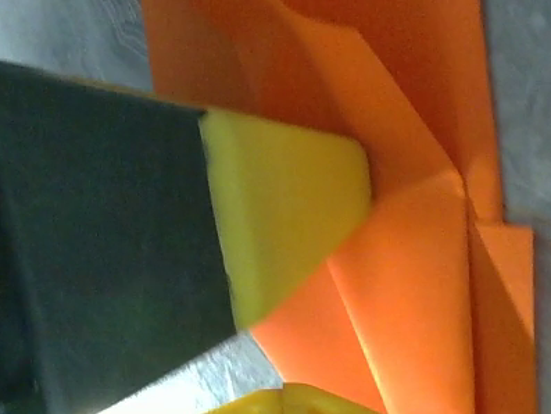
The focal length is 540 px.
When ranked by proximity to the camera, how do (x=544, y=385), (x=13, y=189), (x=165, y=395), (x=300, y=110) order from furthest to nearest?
(x=165, y=395) → (x=300, y=110) → (x=544, y=385) → (x=13, y=189)

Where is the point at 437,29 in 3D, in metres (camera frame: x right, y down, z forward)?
(0.028, -0.031, 0.094)

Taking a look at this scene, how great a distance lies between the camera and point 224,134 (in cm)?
8.0

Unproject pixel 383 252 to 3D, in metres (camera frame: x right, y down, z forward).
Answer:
(0.022, 0.009, 0.110)

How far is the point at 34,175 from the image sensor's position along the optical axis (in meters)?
0.072

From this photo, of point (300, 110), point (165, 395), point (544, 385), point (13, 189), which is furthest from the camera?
point (165, 395)

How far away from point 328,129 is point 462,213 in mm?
33

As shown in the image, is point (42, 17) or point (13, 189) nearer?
point (13, 189)

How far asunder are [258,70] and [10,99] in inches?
2.57

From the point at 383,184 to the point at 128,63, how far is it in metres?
0.095

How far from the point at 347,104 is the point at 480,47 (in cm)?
2.8

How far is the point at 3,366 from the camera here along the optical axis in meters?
0.078

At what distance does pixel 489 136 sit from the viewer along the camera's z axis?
90mm

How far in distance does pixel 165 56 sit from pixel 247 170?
80 mm

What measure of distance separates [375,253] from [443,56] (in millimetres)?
41

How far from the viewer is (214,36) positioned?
134 mm

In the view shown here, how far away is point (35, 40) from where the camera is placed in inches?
8.13

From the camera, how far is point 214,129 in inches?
3.15

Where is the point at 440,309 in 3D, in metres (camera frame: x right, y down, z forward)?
(0.031, 0.019, 0.103)

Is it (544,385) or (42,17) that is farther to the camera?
(42,17)

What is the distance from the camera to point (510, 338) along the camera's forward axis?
9.4 cm

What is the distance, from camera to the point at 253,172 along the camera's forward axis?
0.274 feet

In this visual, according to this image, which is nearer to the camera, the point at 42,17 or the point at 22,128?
the point at 22,128
